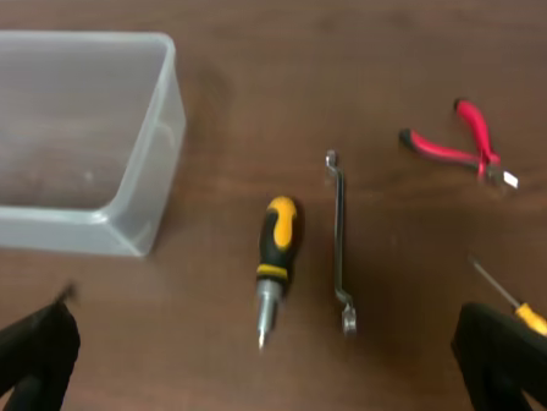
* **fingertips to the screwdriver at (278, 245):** 21.2 centimeters.
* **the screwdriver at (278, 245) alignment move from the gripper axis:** Right by 1.1 centimeters, then down by 9.5 centimeters.
